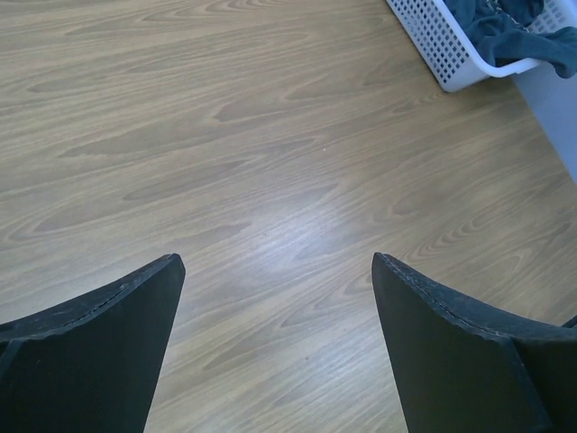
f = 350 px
Distance of point x=339, y=161 from the lens in inches? Digits only.
19.7

what is distance of point x=550, y=259 to the camera
Give it in inches. Digits only.
21.7

Which is nearer to us in this shot, point x=245, y=241 or point x=387, y=108?
point x=245, y=241

